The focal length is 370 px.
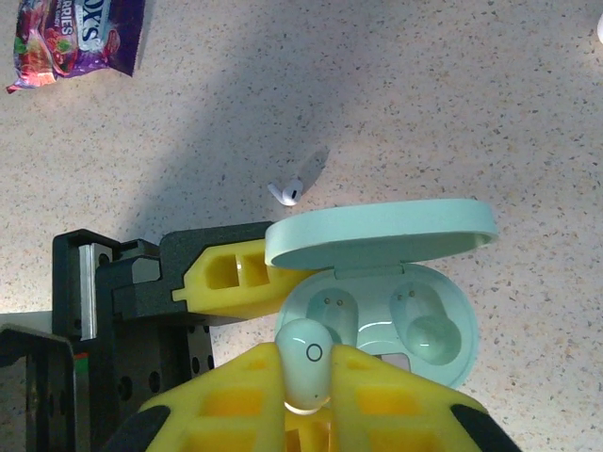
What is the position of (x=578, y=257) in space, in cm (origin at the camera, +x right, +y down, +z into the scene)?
(18.0, 1.8, 23.8)

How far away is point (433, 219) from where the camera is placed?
3.14 inches

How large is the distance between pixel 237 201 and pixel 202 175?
4.6cm

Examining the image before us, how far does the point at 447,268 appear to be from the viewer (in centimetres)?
26.1

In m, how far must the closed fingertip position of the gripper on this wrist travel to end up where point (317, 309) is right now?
0.020

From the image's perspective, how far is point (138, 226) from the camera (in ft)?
1.148

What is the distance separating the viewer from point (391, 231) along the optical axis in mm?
79

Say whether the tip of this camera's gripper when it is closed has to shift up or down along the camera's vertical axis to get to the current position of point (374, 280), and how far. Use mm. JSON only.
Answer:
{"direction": "up", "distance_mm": 20}

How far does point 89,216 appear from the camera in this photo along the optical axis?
1.217 ft

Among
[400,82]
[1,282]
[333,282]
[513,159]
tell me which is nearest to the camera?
[333,282]

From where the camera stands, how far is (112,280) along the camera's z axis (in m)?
0.110

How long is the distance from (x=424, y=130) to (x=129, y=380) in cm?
25.7

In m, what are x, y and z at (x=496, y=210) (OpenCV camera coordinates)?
(0.136, -0.014, 0.258)

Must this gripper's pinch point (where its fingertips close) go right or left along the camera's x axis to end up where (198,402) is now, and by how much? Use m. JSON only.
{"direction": "left", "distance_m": 0.020}

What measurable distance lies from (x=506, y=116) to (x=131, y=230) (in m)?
0.334

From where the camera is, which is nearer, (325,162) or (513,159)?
(513,159)

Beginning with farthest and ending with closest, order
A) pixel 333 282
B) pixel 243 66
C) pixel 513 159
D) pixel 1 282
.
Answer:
pixel 1 282 > pixel 243 66 > pixel 513 159 > pixel 333 282

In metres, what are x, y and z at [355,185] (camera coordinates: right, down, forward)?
(0.042, -0.035, 0.292)

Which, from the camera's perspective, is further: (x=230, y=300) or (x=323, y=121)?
(x=323, y=121)

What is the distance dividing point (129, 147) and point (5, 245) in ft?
0.608

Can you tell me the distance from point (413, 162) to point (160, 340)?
0.730 feet

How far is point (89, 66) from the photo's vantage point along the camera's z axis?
14.61 inches

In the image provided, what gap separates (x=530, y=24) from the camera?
0.271 m

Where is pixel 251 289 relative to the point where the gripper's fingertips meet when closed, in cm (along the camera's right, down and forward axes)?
(-1.7, -1.6, 2.1)

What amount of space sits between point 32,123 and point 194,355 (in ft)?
1.382

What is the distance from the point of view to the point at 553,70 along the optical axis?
0.261 metres

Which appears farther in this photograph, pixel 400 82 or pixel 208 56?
pixel 208 56
